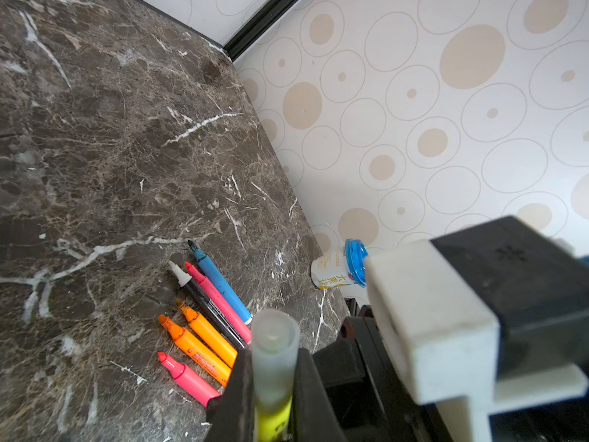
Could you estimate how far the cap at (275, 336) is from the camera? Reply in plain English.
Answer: Relative to the camera, the cap at (275, 336) sits at a depth of 2.9in.
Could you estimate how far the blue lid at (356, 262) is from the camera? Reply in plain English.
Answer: Relative to the camera, the blue lid at (356, 262) sits at a depth of 19.5in.
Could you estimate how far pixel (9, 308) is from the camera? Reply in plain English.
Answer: Relative to the camera, pixel (9, 308) sits at a depth of 5.4in.
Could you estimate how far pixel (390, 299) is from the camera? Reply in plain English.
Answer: Relative to the camera, pixel (390, 299) sits at a depth of 2.7in.
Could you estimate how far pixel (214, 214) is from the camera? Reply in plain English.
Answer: Relative to the camera, pixel (214, 214) sits at a depth of 13.3in.
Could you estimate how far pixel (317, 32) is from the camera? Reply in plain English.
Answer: Relative to the camera, pixel (317, 32) sits at a depth of 23.2in.
